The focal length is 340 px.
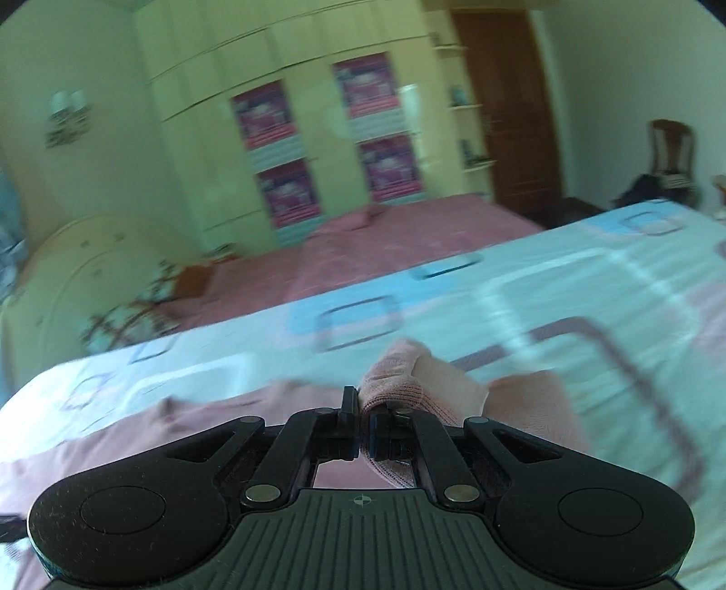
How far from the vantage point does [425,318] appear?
419 mm

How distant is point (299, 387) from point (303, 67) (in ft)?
7.596

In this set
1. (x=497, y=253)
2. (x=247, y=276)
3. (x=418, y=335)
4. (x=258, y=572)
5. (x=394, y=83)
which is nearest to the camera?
(x=258, y=572)

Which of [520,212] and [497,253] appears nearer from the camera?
[497,253]

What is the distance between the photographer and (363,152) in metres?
2.170

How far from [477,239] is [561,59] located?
2.600 meters

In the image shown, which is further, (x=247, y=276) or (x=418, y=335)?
(x=247, y=276)

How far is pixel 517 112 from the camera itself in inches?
95.02

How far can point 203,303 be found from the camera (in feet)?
5.084

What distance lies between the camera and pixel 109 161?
139.5 cm

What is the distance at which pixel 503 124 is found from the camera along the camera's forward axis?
246.7cm

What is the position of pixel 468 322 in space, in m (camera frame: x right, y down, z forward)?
(0.122, 0.010, 0.383)

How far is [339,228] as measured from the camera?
171.8cm

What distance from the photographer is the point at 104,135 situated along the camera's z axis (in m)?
1.338

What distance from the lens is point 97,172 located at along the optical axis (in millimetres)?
1300

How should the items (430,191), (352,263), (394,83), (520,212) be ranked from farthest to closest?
(520,212) → (430,191) → (394,83) → (352,263)

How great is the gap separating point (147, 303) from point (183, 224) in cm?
103.7

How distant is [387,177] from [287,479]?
2421 mm

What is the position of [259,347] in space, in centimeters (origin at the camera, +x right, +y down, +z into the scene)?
(-14.8, 4.8, 46.6)

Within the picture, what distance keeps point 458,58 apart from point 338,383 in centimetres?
296.4

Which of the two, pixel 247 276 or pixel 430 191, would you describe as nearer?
pixel 247 276

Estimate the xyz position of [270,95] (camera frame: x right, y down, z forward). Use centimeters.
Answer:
(-63.9, -150.6, 191.7)
